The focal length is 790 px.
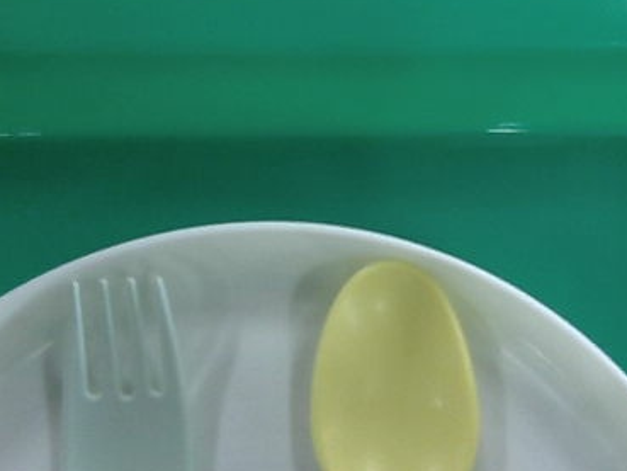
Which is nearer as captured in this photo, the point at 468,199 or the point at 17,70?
the point at 17,70

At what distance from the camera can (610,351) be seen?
170 millimetres

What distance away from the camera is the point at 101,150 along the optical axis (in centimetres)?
17.0

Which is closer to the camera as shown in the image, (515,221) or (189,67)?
(189,67)

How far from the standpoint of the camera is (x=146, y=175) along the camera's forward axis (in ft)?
0.557

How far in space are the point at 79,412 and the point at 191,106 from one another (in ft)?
0.208

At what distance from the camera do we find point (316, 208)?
171 millimetres

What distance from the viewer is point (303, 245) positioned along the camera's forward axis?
0.498ft

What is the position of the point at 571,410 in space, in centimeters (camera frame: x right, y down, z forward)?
(5.2, 3.5, 15.7)

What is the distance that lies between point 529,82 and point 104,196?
0.091 meters

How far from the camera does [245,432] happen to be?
161mm

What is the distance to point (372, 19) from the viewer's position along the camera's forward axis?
14.3 centimetres

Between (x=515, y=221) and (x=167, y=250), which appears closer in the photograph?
(x=167, y=250)

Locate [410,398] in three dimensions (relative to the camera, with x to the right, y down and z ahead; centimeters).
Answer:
(1.9, 3.2, 15.4)

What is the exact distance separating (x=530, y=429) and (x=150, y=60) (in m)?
0.104

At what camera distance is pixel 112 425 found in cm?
15.6

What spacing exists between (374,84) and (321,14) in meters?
0.020

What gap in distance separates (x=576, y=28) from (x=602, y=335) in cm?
6.8

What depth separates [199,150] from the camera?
0.558 ft

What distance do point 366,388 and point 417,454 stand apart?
1.6cm

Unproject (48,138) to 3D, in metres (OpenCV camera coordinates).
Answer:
(-0.055, -0.020, 0.169)
